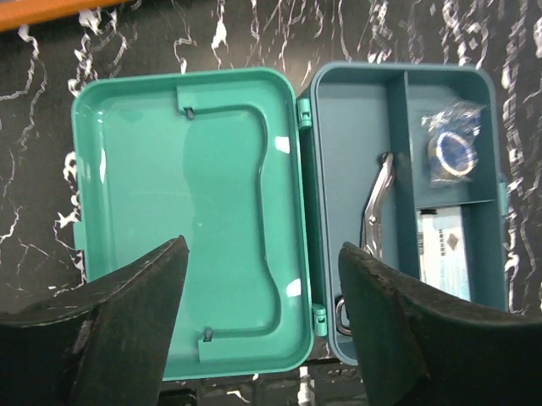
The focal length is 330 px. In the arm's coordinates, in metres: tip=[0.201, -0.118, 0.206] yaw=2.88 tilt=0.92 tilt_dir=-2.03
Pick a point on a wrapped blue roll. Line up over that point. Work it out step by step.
Wrapped blue roll: pixel (453, 148)
Going straight down, the gripper lands at: (228, 233)
Offset right in the image ≈ 0.175 m
Offset up in the image ≈ 0.068 m
Image right, in the arm's axes = (cos(yaw), sin(yaw)) = (cos(2.88), sin(2.88)) = (-0.966, 0.259)
Image up, in the arm's axes = (-sin(yaw), cos(yaw)) = (-0.259, -0.966)
Move = offset right · image right + offset up · image up = 0.175 · (-0.966, 0.259) + 0.068 · (-0.259, -0.966) = (-0.187, -0.020) m
Target = tip + move = (0.201, -0.118) + (-0.187, -0.020) = (0.014, -0.138) m
Distance to move = √((-0.187)² + (-0.020)²) = 0.188 m
Already lined up (within 0.02 m)? 0.188 ≥ 0.02, so no
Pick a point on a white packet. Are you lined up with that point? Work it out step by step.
White packet: pixel (445, 254)
Going straight down, the gripper lands at: (228, 233)
Offset right in the image ≈ 0.177 m
Offset up in the image ≈ -0.019 m
Image right, in the arm's axes = (cos(yaw), sin(yaw)) = (cos(2.88), sin(2.88)) = (-0.966, 0.259)
Image up, in the arm's axes = (-sin(yaw), cos(yaw)) = (-0.259, -0.966)
Move = offset right · image right + offset up · image up = 0.177 · (-0.966, 0.259) + (-0.019) · (-0.259, -0.966) = (-0.166, 0.064) m
Target = tip + move = (0.201, -0.118) + (-0.166, 0.064) = (0.035, -0.054) m
Distance to move = √((-0.166)² + 0.064²) = 0.178 m
Lined up (within 0.02 m)? 0.178 ≥ 0.02, so no
